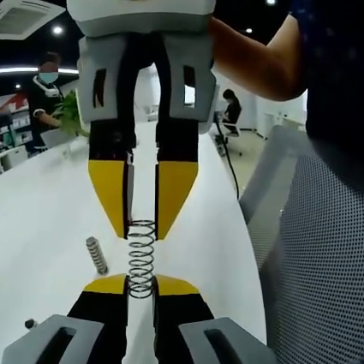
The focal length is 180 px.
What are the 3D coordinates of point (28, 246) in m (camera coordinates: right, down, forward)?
(-0.266, 0.115, 0.220)

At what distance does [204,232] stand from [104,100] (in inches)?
9.42

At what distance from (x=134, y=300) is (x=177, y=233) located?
0.128 meters

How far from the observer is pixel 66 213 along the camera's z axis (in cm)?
32.2

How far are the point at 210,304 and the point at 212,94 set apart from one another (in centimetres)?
19.3

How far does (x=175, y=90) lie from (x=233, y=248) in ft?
0.732

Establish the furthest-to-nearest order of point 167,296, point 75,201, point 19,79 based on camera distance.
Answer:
point 19,79, point 75,201, point 167,296

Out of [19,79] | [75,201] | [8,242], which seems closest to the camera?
[8,242]

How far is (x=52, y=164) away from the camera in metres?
0.688

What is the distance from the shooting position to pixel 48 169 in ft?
2.076

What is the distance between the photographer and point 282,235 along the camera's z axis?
23.7cm

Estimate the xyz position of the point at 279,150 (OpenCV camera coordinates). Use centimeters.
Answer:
(17.2, -5.5, 28.0)

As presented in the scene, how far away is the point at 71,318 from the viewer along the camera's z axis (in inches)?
1.76

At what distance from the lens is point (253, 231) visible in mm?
315

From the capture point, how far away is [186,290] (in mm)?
79

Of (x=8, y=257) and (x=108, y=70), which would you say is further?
(x=8, y=257)

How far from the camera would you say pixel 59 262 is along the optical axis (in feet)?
0.661

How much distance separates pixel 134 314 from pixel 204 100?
20.0cm

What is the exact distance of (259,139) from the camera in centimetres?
457.0

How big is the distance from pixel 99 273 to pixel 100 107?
0.205m

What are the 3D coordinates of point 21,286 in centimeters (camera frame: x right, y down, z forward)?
(-21.5, 14.8, 14.3)

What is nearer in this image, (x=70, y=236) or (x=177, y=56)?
(x=177, y=56)

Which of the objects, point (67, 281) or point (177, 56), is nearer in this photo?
point (177, 56)
